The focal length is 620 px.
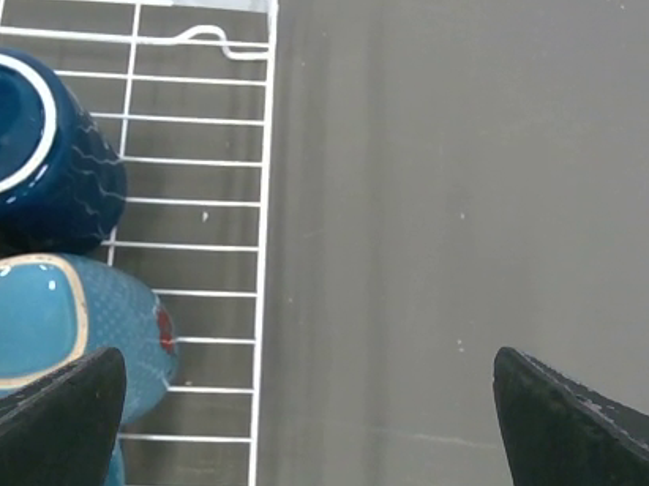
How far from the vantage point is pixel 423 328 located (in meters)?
0.389

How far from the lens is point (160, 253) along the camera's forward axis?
0.393m

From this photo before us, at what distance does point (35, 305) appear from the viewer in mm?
232

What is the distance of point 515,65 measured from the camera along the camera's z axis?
0.448m

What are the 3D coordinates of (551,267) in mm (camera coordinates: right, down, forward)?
(149, 16, 405)

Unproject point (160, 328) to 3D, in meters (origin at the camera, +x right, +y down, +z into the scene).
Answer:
(-0.079, 0.041, 0.295)

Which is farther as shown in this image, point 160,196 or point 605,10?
point 605,10

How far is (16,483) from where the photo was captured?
0.093 metres

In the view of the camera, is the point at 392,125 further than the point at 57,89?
Yes

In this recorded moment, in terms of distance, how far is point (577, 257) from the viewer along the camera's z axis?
0.408 metres

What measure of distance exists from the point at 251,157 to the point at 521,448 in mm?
319

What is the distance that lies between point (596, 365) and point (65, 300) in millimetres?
317

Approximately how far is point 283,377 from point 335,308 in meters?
0.054

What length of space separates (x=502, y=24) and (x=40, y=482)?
445mm

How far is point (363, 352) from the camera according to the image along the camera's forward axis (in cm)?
38.2

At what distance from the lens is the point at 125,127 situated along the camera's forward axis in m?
0.413

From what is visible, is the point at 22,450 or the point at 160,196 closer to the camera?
the point at 22,450
